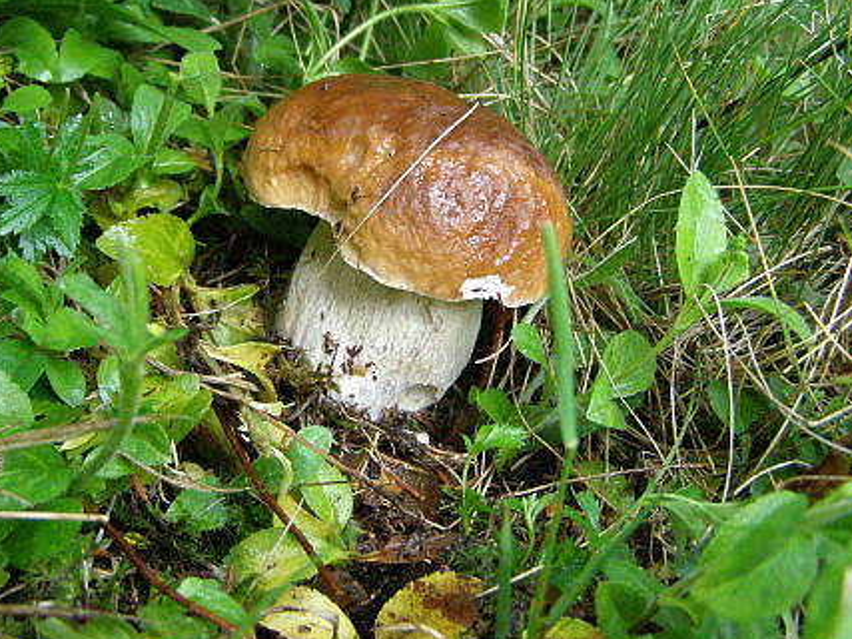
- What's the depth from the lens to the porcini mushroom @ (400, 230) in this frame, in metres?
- about 0.312 metres
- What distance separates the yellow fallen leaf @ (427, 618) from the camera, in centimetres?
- about 27.7 centimetres
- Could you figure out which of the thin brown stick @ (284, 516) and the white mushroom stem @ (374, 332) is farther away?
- the white mushroom stem
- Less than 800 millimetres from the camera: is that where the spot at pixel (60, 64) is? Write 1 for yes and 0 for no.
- 1
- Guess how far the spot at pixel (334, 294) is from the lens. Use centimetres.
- about 35.6 centimetres
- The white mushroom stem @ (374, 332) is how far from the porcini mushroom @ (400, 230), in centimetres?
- about 5.3 centimetres
